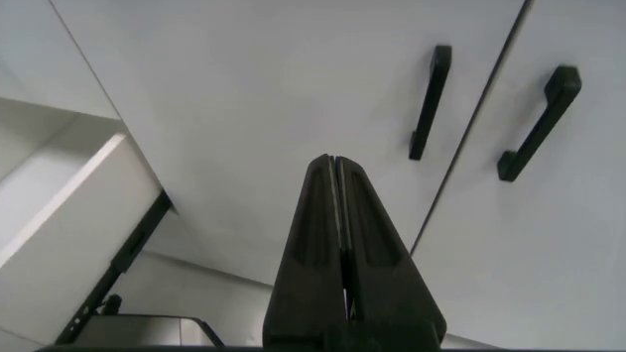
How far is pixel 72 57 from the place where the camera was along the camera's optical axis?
1.127ft

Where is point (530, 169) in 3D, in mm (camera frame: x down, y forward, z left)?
(-7, 320, -215)

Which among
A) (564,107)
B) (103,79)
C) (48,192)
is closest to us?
(564,107)

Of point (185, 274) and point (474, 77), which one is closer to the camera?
point (474, 77)

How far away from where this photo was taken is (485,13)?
222mm

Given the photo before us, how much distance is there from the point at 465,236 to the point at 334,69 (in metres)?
0.298

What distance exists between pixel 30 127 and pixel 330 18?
0.647 metres

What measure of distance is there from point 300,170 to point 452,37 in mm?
224

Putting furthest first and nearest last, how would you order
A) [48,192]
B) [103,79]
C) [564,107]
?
[48,192] > [103,79] > [564,107]

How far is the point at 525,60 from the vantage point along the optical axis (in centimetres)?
24.0

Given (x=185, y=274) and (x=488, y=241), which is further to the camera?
(x=185, y=274)

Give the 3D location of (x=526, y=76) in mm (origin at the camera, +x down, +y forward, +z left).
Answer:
(-77, 249, -165)

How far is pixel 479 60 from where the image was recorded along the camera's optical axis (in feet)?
0.817

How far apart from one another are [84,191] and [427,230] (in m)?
0.447

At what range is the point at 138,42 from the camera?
0.305m

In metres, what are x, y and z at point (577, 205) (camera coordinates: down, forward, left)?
(0.032, 0.343, -0.281)

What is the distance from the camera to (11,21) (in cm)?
32.6

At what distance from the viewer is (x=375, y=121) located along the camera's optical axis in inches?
12.52

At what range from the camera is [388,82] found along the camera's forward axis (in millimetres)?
281

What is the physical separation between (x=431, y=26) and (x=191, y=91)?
0.238 m

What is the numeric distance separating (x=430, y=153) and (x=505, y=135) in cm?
6.9

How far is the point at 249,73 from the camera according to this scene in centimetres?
30.4

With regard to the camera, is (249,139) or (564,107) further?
(249,139)
